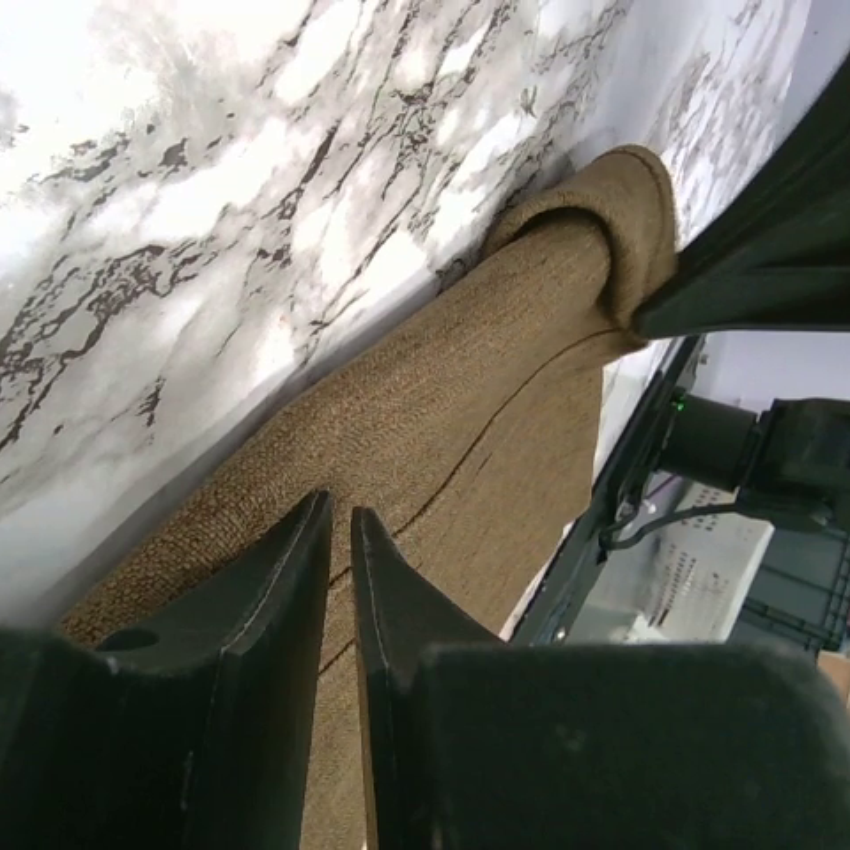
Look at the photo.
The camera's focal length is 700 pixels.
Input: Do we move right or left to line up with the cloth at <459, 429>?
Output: Right
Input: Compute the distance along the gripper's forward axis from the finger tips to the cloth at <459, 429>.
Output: 0.040 m
